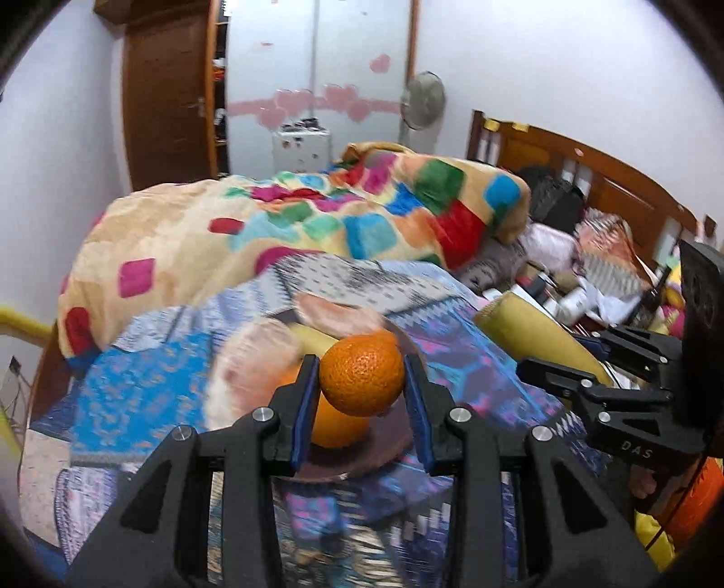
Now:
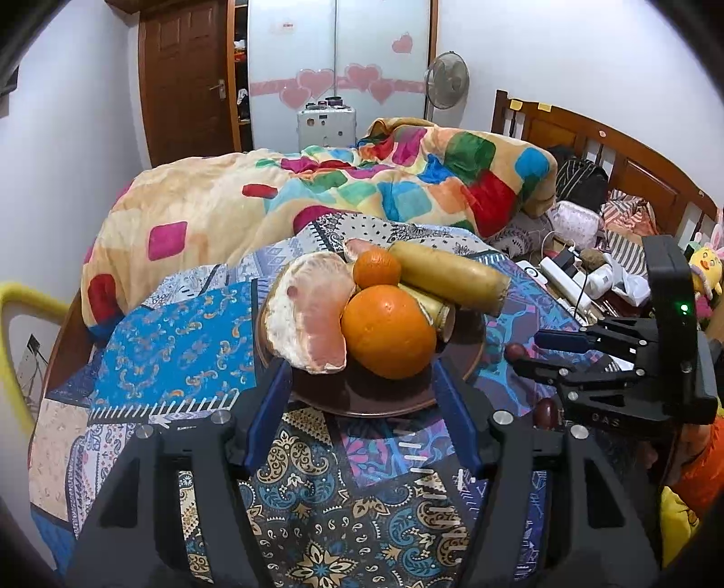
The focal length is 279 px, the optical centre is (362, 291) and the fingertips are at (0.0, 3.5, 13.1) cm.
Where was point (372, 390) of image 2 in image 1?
[316, 459]
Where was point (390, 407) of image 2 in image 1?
[332, 472]
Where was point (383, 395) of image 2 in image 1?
[325, 463]
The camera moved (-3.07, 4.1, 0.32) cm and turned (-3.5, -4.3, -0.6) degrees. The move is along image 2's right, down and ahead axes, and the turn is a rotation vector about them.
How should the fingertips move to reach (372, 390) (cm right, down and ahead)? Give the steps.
In image 1: (316, 459)
Lens distortion: too large to triangulate
Depth ≈ 18.8 cm
Right of the camera ≈ 0.7 cm
Down from the camera ≈ 7.0 cm
From the fingertips = (right, down, depth) − fingertips = (0.7, 7.0, 18.8) − (0.0, 3.5, 13.1) = (0.7, 3.5, 5.7) cm
Between the fingers? no
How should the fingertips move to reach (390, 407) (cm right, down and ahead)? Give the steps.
In image 1: (332, 472)
Lens distortion: too large to triangulate
Depth ≈ 16.7 cm
Right of the camera ≈ 1.8 cm
Down from the camera ≈ 7.4 cm
From the fingertips = (right, down, depth) − fingertips = (1.8, 7.4, 16.7) − (0.0, 3.5, 13.1) = (1.8, 3.9, 3.6) cm
Between the fingers? no
